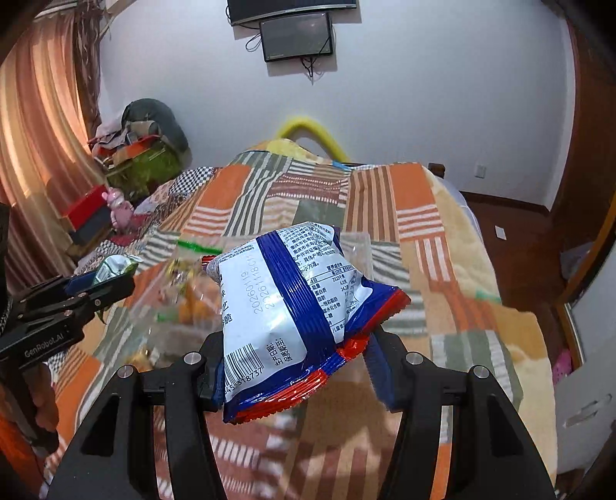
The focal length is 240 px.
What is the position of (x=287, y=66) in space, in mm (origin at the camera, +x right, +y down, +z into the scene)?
(-77, -1108, 1067)

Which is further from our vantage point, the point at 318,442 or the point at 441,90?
the point at 441,90

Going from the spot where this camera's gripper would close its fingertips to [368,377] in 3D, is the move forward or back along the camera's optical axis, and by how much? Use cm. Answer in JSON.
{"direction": "forward", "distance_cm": 6.7}

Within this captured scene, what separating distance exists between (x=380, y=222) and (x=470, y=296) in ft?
0.846

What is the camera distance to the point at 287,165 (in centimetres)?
71.6

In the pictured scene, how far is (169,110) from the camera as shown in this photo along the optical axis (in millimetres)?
1258

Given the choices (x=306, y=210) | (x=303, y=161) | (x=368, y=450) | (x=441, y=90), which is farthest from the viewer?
(x=441, y=90)

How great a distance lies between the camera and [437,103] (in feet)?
3.390

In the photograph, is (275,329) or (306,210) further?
(306,210)

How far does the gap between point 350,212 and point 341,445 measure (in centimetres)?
47.3

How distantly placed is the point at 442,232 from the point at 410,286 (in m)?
0.186

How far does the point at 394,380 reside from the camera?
67 mm

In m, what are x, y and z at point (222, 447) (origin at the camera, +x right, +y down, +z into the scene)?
(-0.069, 0.170, 0.150)

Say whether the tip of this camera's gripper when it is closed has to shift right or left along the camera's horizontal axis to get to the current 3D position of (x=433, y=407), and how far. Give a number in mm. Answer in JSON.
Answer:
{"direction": "right", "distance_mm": 37}

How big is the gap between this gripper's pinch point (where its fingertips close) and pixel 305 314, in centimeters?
5.1

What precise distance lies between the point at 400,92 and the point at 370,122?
28.0cm

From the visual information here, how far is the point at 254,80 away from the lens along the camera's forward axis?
1.152 m

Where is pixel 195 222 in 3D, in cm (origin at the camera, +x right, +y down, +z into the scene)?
(-28.0, -8.6, 58.4)

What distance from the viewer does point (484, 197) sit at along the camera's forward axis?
4.417 ft

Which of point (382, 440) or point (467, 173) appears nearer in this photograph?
point (382, 440)

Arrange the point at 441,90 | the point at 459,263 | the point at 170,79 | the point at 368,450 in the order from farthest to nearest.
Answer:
1. the point at 170,79
2. the point at 441,90
3. the point at 459,263
4. the point at 368,450

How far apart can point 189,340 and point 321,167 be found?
2.195 feet

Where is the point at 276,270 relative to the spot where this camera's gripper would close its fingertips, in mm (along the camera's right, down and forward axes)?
(-11, -31, -38)

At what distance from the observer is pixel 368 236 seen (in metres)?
0.262

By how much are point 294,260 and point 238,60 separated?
1.587 m

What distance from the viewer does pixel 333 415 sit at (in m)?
0.176

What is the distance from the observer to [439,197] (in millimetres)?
471
